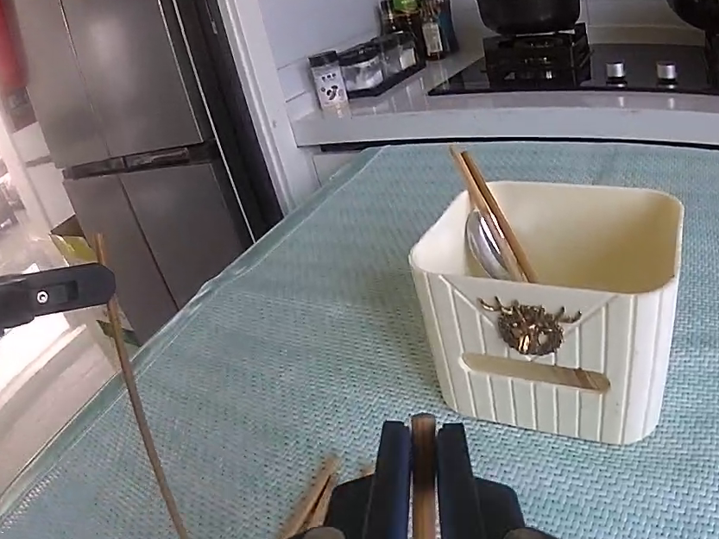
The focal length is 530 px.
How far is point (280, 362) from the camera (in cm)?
47.3
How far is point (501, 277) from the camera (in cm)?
38.5
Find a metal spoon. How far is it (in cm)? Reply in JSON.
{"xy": [485, 243], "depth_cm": 38.2}
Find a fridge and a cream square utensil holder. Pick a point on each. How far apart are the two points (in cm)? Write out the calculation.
Fridge: pixel (110, 45), depth ≈ 96.7 cm
Cream square utensil holder: pixel (550, 303), depth ≈ 28.1 cm
Offset in the image plane ≈ 97.3 cm
Depth offset = 96.7 - 28.1 = 68.6 cm
Total distance = sqrt(offset in the image plane^2 + depth offset^2) = sqrt(97.3^2 + 68.6^2) = 119.1 cm
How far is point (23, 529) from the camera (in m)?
0.34
